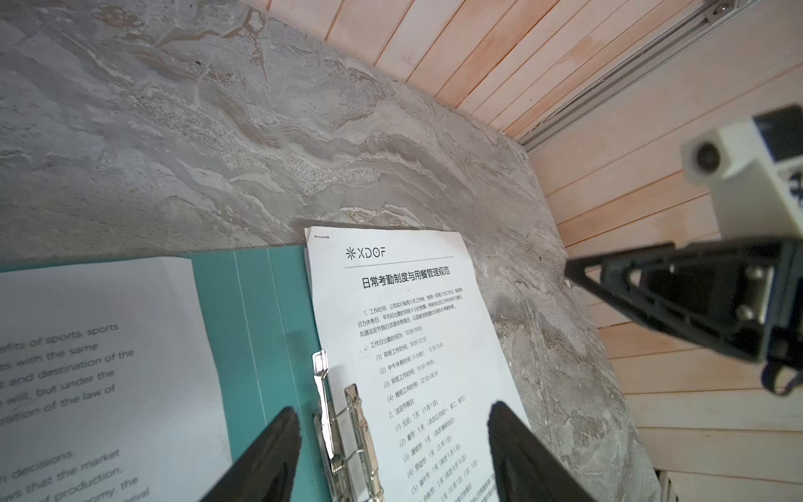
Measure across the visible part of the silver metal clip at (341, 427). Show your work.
Physical size ≈ 3.1 cm
Endpoints: (316, 433), (367, 423)
Apparent size = √((367 − 316)² + (433 − 423)²) = 52 px
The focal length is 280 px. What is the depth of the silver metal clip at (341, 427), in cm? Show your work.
Depth = focal length × physical size / apparent size = 280 × 3.1 / 52 = 16.7 cm
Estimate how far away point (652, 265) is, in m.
0.172
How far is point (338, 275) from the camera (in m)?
0.221
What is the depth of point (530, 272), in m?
0.457
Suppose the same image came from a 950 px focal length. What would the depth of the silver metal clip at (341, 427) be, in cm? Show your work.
Depth = focal length × physical size / apparent size = 950 × 3.1 / 52 = 56.6 cm
